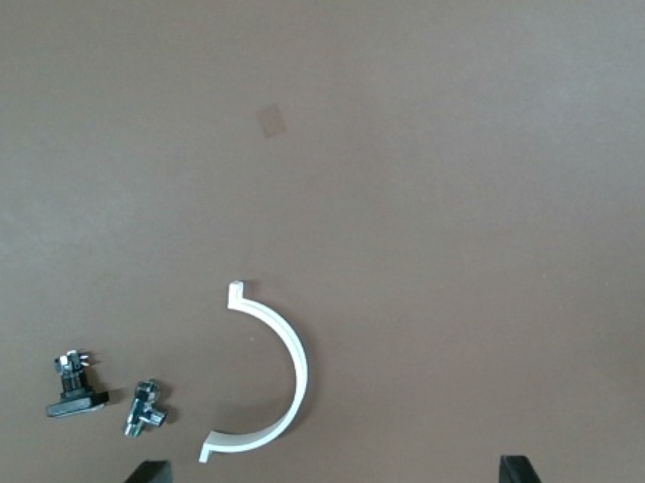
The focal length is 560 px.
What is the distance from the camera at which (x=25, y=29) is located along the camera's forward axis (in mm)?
589

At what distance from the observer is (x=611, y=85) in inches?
20.22

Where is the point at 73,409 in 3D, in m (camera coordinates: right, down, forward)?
(-0.257, 0.175, 0.592)

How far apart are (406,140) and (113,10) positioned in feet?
1.043

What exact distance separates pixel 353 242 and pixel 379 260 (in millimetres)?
32

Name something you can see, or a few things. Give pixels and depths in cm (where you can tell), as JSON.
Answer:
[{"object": "white half ring", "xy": [301, 373]}, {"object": "metal fitting", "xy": [148, 406], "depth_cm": 59.1}]

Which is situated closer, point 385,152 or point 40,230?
point 385,152

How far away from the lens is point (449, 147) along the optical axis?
0.540m

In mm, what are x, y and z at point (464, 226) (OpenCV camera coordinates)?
(142, -15, 544)

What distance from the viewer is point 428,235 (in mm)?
550

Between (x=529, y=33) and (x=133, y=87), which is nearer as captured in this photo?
(x=529, y=33)

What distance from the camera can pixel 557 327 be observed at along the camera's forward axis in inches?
21.23

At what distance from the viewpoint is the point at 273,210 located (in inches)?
22.43

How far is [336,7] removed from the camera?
21.43 inches

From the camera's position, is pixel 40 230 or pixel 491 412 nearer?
pixel 491 412

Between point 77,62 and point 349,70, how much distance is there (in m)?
0.274

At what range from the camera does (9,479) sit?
25.02 inches

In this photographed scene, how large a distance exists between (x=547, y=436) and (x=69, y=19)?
64.5 cm
